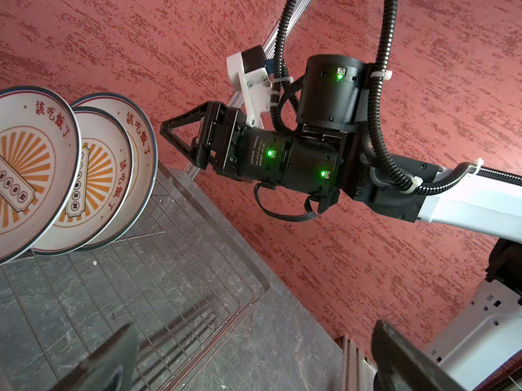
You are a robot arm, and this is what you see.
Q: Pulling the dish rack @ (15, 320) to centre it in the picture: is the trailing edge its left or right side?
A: left
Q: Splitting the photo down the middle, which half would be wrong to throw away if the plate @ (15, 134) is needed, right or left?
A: left
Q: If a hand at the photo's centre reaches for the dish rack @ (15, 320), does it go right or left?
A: left
